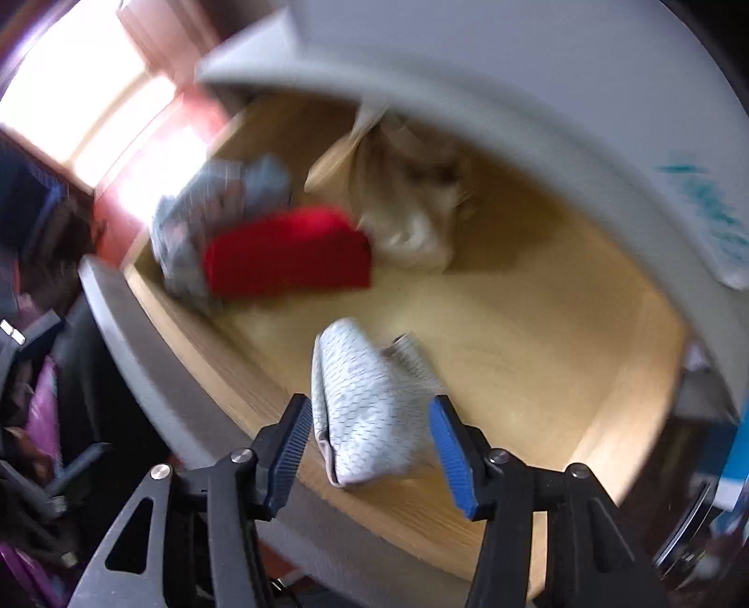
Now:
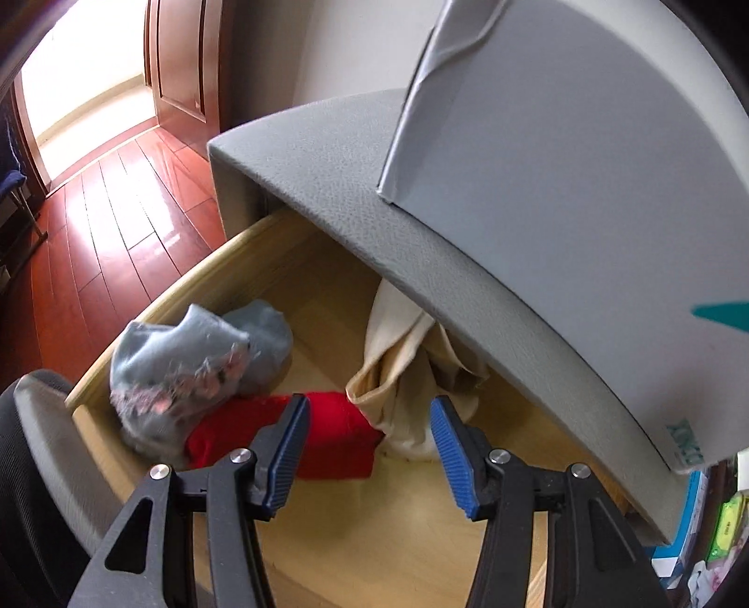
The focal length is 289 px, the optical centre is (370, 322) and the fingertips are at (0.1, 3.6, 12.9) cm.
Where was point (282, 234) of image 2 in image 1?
[275, 112]
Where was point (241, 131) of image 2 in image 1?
[215, 55]
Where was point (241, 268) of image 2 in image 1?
[247, 145]
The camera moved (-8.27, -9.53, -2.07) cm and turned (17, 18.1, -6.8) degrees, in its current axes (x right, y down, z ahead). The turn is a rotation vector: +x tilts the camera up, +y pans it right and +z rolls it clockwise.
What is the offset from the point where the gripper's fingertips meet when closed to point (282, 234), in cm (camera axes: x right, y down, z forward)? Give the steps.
Match in image 1: (275, 112)
Lens distortion: too large to triangulate
Depth ≈ 22.6 cm
Right of the camera ≈ -7.3 cm
Down from the camera ≈ -7.4 cm
From the fingertips = (right, down, depth) - fingertips = (-7.3, -7.4, 22.6) - (0.1, 3.6, 12.9) = (-7.4, -11.0, 9.7) cm
Would closing now pinch that exact spot? no
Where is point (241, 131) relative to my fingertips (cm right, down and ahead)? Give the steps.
Match in image 1: (215, 55)
Lens distortion: too large to triangulate
Depth ≈ 13.9 cm
Right of the camera ≈ -8.1 cm
Down from the camera ≈ -12.0 cm
From the fingertips = (right, down, depth) - fingertips = (-8.1, -12.0, 13.9) - (0.1, 3.6, 12.9) = (-8.2, -15.6, 1.0) cm
Would closing now pinch that exact spot? no
